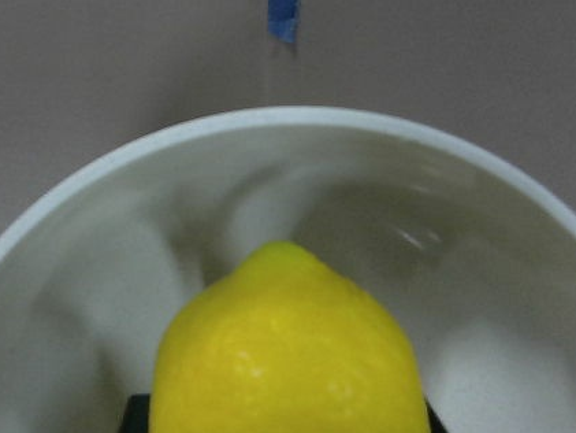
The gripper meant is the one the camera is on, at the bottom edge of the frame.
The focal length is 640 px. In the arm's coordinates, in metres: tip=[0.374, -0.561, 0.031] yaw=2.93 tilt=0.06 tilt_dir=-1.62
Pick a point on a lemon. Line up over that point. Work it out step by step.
Lemon: pixel (289, 415)
Going straight down, the gripper lands at: (274, 427)
Gap right in the image ≈ 0.000 m
Gap up in the image ≈ 0.019 m
Image right, in the arm's axes = (cos(yaw), sin(yaw)) = (cos(2.93), sin(2.93)) = (-0.978, 0.210)
Image up, in the arm's axes = (-sin(yaw), cos(yaw)) = (-0.210, -0.978)
Move = gap right * image right + gap up * image up = 0.000 * (-0.978, 0.210) + 0.019 * (-0.210, -0.978) = (-0.004, -0.019) m
Goal = tip + move = (0.374, -0.561) + (-0.004, -0.019) = (0.370, -0.580) m
Distance to move = sqrt((-0.004)^2 + (-0.019)^2) = 0.019 m
Lined up before the move (within 0.02 m)? 0.019 < 0.02, so yes
